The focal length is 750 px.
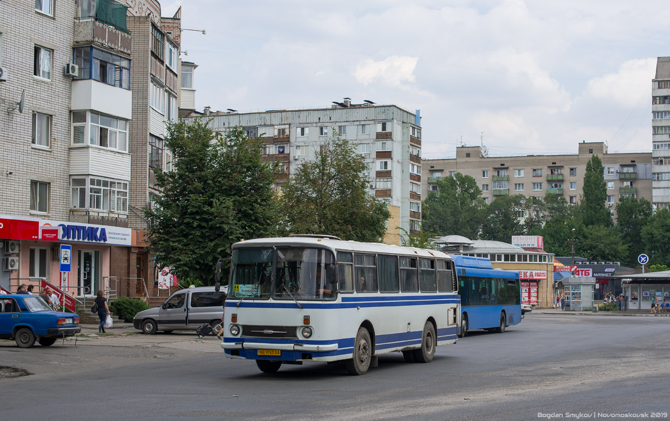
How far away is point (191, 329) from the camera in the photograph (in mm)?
28469

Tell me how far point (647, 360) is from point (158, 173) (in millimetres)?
20554

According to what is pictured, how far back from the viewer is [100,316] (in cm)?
2811

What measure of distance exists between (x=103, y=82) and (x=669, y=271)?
50.1 meters

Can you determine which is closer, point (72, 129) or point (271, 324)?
point (271, 324)

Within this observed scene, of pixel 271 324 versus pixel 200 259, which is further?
pixel 200 259

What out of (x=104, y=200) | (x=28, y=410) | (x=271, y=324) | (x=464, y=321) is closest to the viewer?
(x=28, y=410)

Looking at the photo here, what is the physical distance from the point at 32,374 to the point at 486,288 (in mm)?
21036

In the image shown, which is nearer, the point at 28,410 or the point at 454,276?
the point at 28,410

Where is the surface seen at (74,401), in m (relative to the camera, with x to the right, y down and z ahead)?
(-4.03, 2.96, 11.65)

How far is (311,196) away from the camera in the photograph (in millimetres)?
46812

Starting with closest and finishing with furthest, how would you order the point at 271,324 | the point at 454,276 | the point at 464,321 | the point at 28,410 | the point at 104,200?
1. the point at 28,410
2. the point at 271,324
3. the point at 454,276
4. the point at 464,321
5. the point at 104,200

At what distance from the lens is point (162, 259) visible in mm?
31781

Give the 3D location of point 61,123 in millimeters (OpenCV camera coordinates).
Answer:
(-12465, -3985, 34344)

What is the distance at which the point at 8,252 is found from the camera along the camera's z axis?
101ft

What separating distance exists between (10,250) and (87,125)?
7.11 metres

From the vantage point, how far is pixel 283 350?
14.5 m

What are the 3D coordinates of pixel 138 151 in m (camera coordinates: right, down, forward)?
(-10.60, -3.18, 40.69)

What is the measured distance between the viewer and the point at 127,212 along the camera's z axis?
3728cm

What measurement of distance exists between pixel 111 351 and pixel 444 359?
30.9 feet

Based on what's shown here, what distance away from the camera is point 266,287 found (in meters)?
14.9

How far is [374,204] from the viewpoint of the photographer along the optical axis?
47.5 meters

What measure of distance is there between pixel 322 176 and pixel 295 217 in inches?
122
